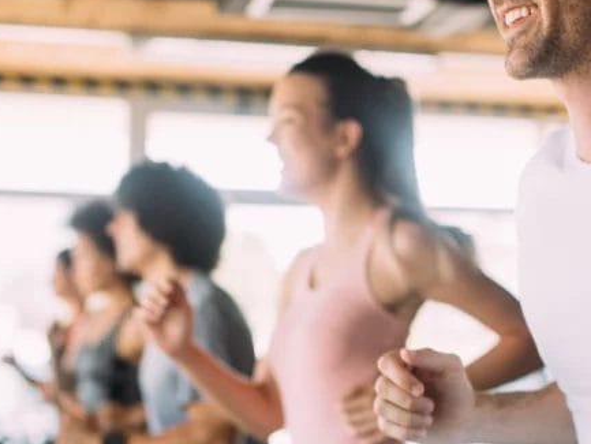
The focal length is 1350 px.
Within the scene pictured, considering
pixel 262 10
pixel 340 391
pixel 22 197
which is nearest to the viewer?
pixel 340 391

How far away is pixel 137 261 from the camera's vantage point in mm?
3759

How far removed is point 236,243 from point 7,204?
1151 millimetres

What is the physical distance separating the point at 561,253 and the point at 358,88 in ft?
3.52

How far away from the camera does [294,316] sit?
8.10ft

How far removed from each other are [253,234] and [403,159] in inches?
177

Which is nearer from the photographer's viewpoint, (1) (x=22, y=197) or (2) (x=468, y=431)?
(2) (x=468, y=431)

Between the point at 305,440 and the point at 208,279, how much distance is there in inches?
44.3

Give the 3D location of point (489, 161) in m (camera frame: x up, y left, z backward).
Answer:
(0.33, -1.05, -7.31)

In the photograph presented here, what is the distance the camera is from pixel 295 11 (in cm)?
333

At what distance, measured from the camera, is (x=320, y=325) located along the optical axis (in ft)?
7.83

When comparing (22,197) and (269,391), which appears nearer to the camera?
(269,391)

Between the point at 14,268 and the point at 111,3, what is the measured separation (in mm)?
2167

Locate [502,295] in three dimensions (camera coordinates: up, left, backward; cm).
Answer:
(-13, -36, -235)

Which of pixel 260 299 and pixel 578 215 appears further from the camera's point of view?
pixel 260 299

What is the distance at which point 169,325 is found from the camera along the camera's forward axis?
96.7 inches

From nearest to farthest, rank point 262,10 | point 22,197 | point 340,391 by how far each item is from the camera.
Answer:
1. point 340,391
2. point 262,10
3. point 22,197

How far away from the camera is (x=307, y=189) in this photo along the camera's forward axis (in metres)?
2.50

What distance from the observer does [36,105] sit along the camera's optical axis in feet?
22.3

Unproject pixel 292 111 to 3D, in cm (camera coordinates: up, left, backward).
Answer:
(20, 0, -249)

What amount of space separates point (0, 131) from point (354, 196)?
4.57 m

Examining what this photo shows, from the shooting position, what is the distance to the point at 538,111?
7402mm

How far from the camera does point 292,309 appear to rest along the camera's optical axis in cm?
249
